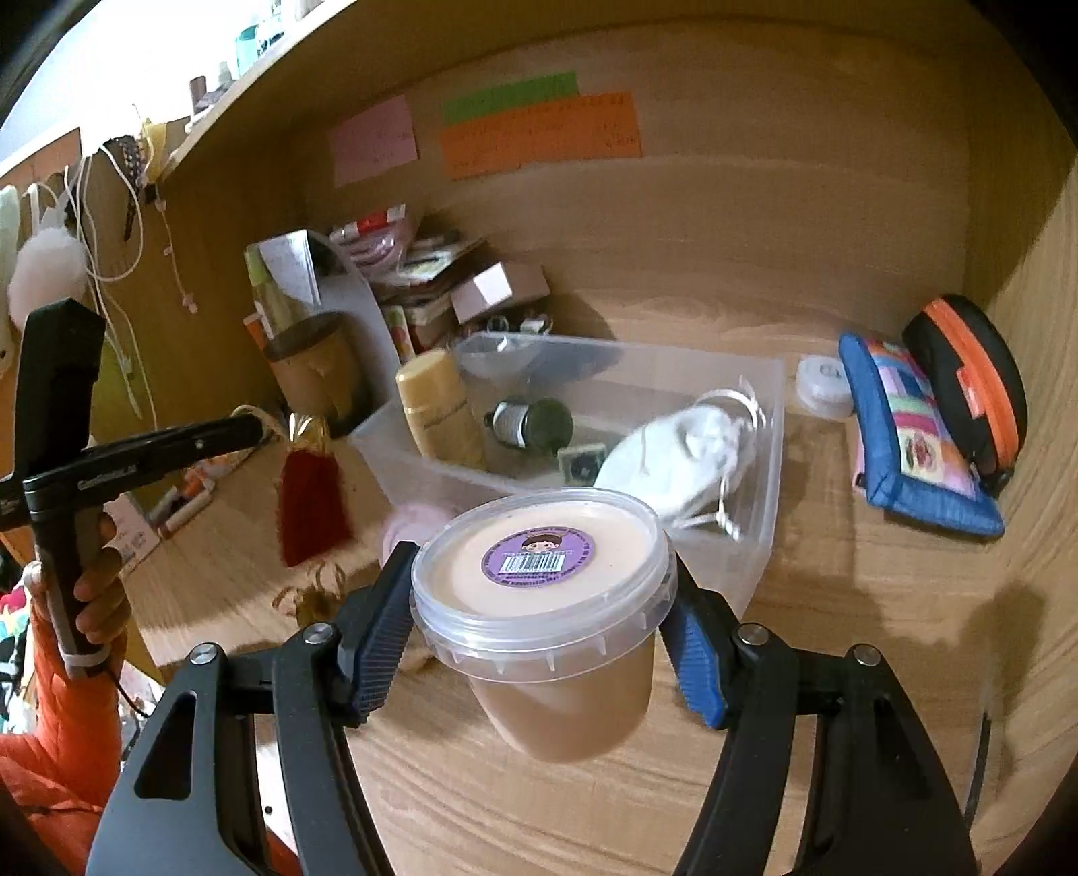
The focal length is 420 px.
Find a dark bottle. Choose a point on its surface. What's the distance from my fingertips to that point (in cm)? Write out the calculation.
Where the fingertips would meet: pixel (535, 563), depth ≈ 12.9 cm
Dark bottle: pixel (533, 420), depth ≈ 28.6 cm
Ahead = object depth - fingertip depth = 28.6 - 12.9 = 15.7 cm
Right of the fingertips ≈ 0.0 cm
Down from the fingertips ≈ -5.6 cm
Straight-line distance = √(ahead² + right² + down²) = √(15.7² + 0.0² + (-5.6)²) = 16.7 cm
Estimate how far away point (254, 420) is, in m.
0.20
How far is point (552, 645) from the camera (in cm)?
7.8
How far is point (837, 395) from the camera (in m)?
0.29
